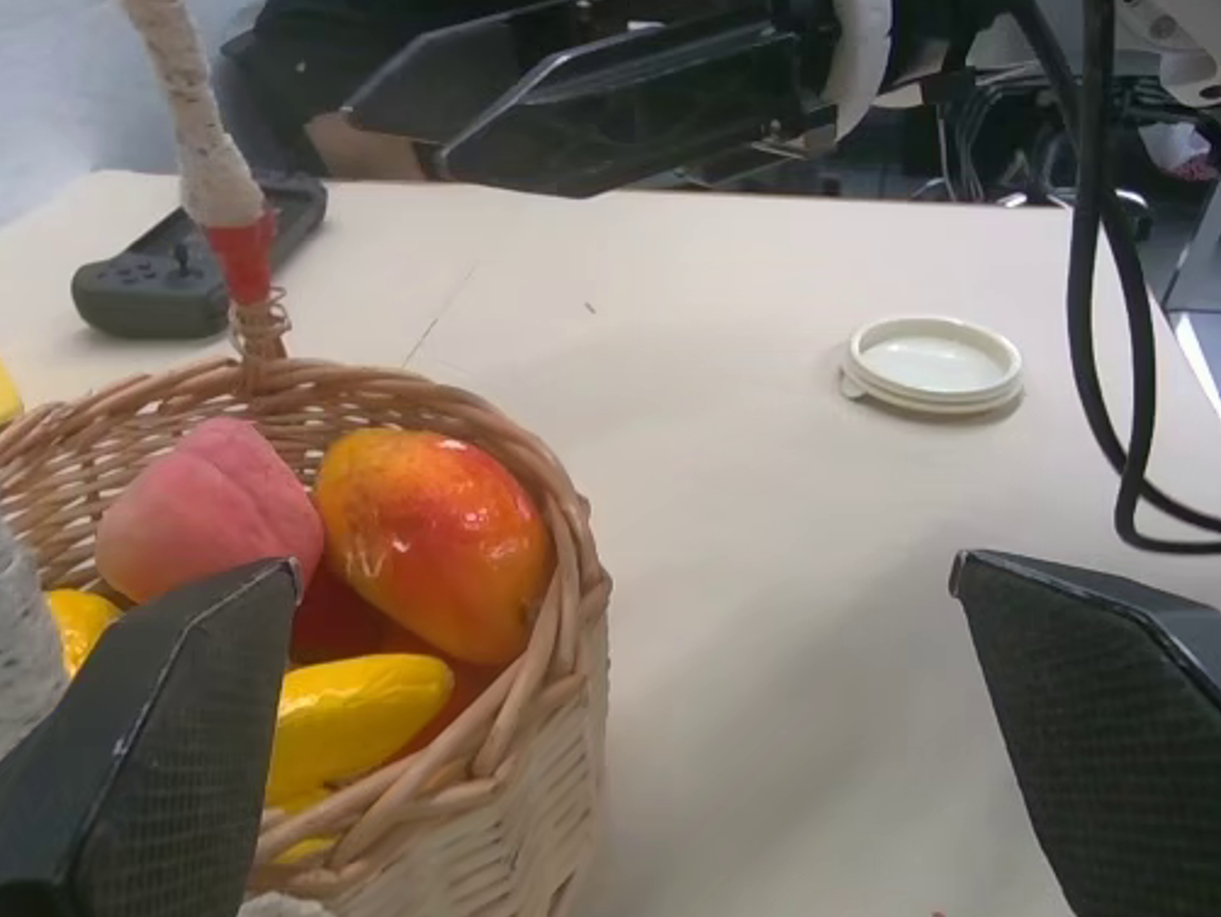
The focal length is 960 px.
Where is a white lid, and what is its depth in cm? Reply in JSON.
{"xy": [930, 363], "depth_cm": 51.2}
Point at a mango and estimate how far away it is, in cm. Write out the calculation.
Position in the image: (434, 538)
Opposite edges: (382, 613), (487, 455)
Span in pixels = sqrt((487 - 382)^2 + (613 - 455)^2) = 190 px
Real span ≈ 5.5 cm
Depth = focal length * real span / span in pixels = 960 * 5.5 / 190 = 27.8 cm
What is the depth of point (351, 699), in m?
0.246
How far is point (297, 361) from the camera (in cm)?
33.1
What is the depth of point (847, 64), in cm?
20.8
